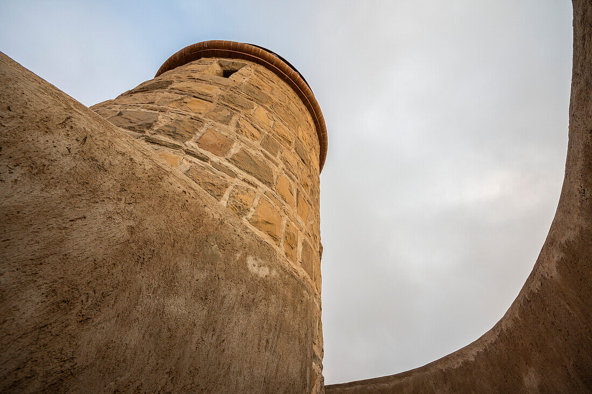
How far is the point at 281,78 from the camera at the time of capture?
385 cm

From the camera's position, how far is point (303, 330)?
1.44 metres

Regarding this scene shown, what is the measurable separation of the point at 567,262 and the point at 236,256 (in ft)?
6.11

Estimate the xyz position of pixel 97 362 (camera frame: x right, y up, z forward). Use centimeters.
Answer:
(-47, -39, 76)

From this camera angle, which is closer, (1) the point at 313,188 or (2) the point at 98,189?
(2) the point at 98,189

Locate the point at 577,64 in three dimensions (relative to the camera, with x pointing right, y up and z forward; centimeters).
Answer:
(124, 58, 142)

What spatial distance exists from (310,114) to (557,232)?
113 inches

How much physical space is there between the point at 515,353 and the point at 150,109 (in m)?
3.05

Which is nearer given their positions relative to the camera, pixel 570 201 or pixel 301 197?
pixel 570 201

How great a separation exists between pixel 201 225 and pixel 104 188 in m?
0.33

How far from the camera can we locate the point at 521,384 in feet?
7.70

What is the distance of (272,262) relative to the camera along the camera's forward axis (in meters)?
1.38

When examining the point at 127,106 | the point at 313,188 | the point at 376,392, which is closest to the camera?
the point at 127,106

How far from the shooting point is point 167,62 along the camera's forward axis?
4.25 metres

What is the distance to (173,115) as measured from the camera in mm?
1838

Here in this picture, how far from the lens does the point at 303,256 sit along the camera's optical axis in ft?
6.14

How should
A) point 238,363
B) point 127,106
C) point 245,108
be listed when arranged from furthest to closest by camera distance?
point 245,108, point 127,106, point 238,363

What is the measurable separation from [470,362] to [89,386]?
9.86 ft

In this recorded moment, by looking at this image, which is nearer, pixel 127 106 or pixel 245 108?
pixel 127 106

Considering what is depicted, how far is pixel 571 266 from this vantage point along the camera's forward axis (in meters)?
1.80

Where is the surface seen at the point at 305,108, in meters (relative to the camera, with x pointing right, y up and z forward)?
(0.11, 1.08, 3.92)

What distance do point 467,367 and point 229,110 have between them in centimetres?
291

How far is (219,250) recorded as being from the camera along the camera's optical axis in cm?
115
